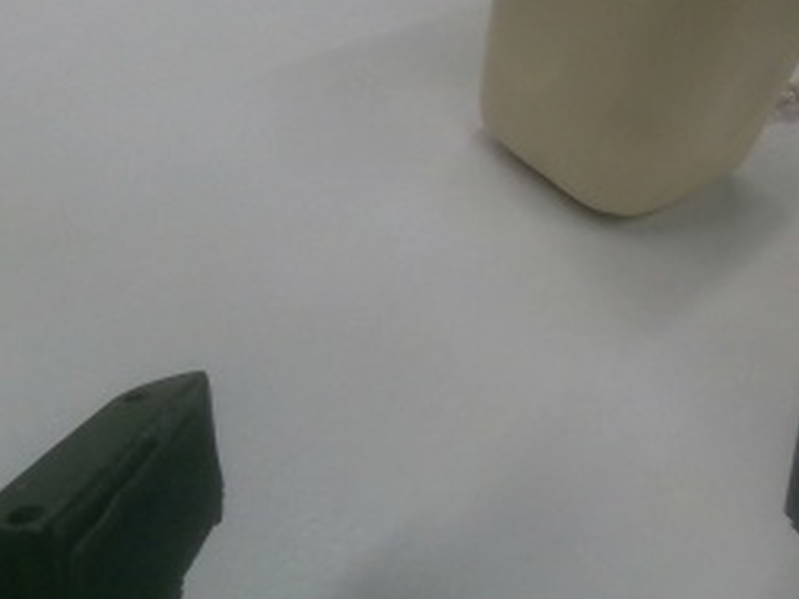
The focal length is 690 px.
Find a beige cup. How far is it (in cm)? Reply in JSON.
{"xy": [638, 83], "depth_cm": 18.8}
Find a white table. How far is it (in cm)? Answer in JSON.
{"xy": [84, 185], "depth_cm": 21.4}
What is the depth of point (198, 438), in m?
0.088
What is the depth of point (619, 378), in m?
0.188
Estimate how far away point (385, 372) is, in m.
0.180
